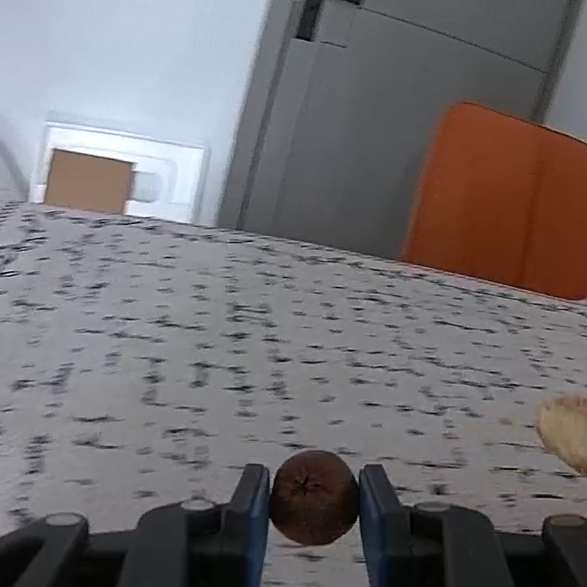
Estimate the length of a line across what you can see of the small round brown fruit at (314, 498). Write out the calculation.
Real size ≈ 2.1 cm
Opposite edges: (314, 451), (314, 545)
Size in the image = 545 - 451 = 94 px
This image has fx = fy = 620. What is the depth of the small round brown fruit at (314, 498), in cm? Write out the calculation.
Depth = focal length × real size / size in the image = 620 × 2.1 / 94 = 13.9 cm
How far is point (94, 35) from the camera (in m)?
1.42
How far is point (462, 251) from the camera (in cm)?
76.0
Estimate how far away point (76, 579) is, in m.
0.08
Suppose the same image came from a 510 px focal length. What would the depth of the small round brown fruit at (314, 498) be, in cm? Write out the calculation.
Depth = focal length × real size / size in the image = 510 × 2.1 / 94 = 11.4 cm
